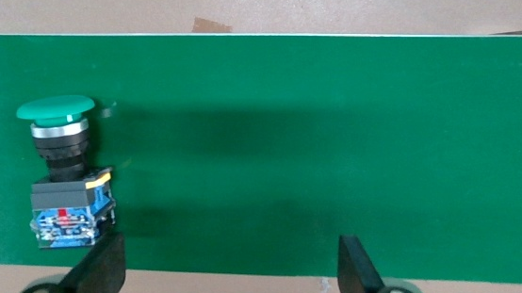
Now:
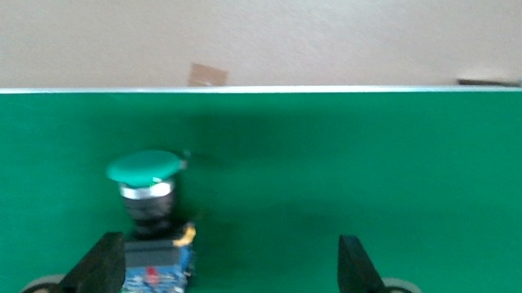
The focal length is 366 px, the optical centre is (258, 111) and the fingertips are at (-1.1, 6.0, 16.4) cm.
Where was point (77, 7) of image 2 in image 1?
out of view
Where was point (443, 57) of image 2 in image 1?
[452, 14]
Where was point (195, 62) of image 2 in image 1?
[198, 16]
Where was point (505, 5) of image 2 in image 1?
out of view
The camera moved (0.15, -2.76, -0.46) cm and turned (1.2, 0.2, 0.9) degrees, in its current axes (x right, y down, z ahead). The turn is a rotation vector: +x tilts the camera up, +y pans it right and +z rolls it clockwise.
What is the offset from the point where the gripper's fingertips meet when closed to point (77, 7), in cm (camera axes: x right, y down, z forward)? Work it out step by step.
In image 1: out of view, so can't triangulate
Depth by eye ≈ 28.1 cm
Right of the camera ≈ -14.0 cm
Down from the camera ≈ -8.1 cm
Offset = (right, down, depth) - fingertips = (-14.0, -8.1, 28.1) - (-1.1, 6.0, 16.4) = (-12.9, -14.1, 11.7) cm
Between the fingers? no
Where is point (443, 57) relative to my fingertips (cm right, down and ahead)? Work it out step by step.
In image 1: (452, 14)
Lens distortion: small
With the camera's turn undone = (452, 14) rotated by (-1.2, -0.2, -0.9) degrees = (448, 19)
Shift in y = 19 - 57 = -38 px
Pixels from centre = 19 - 111 = -92 px
Depth = (focal length * move down - pixels from centre * move ahead) / shift = (366 * (-2.76) - (-92) * (-0.46)) / (-38) = (-1010.16 - 42.32) / (-38) = -1052.48 / (-38) = 27.7 cm
Right of the camera = (x - centre x) * depth / focal length = (443 - 258) * 27.7 / 366 = 14.0 cm
Down from the camera = (y - centre y) * depth / focal length = (57 - 111) * 27.7 / 366 = -4.1 cm
Offset = (right, down, depth) - fingertips = (14.0, -4.1, 27.7) - (-1.1, 6.0, 16.4) = (15.1, -10.1, 11.3) cm
Between the fingers? no
